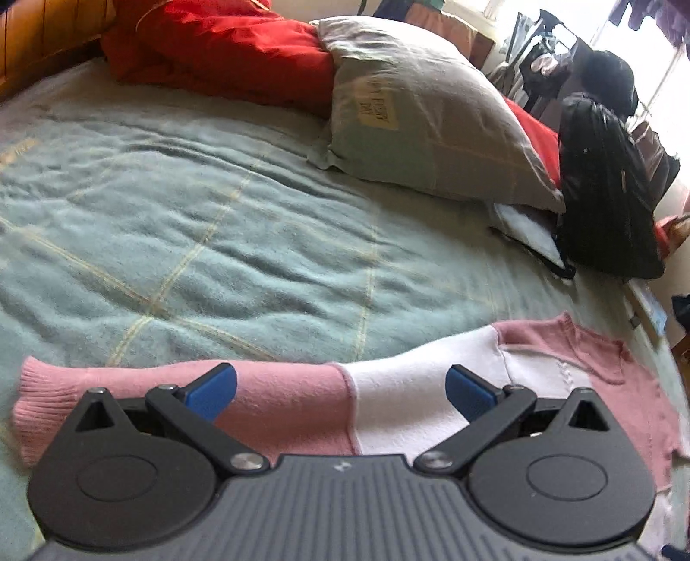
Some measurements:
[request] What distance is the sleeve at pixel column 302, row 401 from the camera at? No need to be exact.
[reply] 7 inches
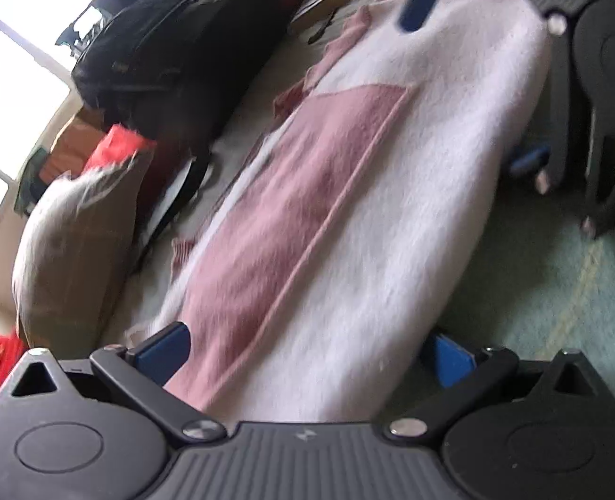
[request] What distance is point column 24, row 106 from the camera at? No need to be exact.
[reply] 64 inches
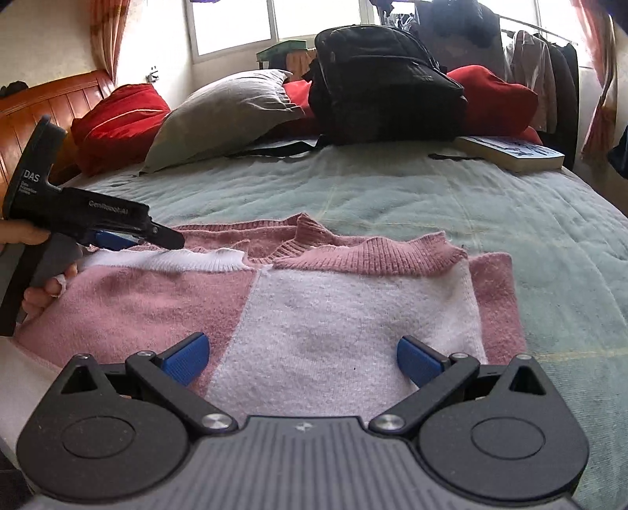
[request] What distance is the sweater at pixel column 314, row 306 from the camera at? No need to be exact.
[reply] 6 inches
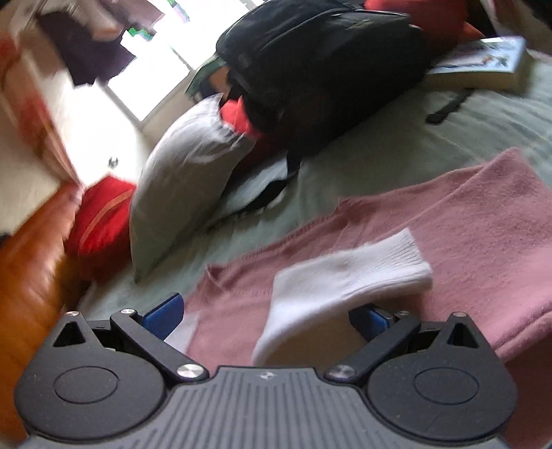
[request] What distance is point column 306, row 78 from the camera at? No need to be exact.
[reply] 12 inches
